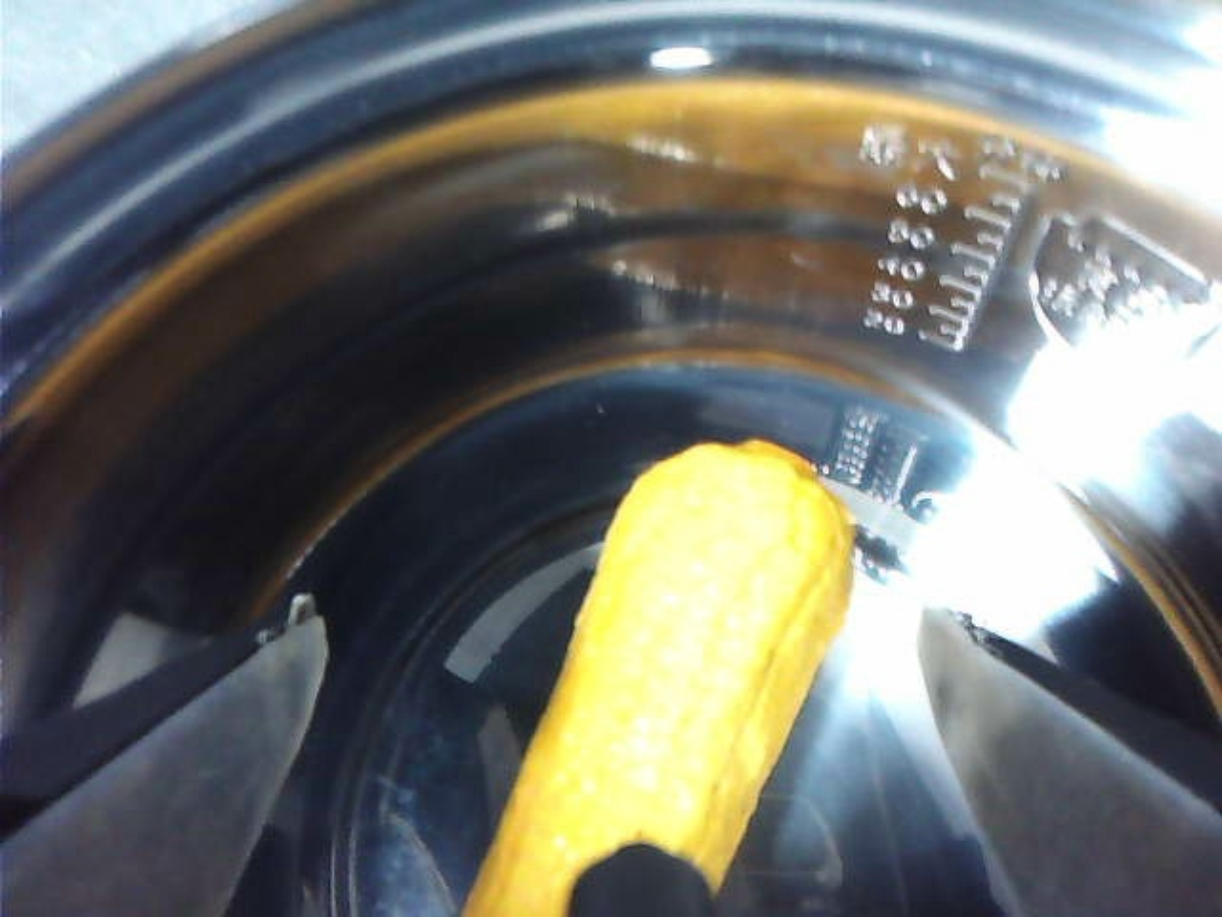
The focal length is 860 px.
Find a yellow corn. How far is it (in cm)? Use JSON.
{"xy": [711, 616], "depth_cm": 12.5}
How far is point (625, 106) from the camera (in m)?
0.128
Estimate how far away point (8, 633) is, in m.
0.117
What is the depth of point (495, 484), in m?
0.181
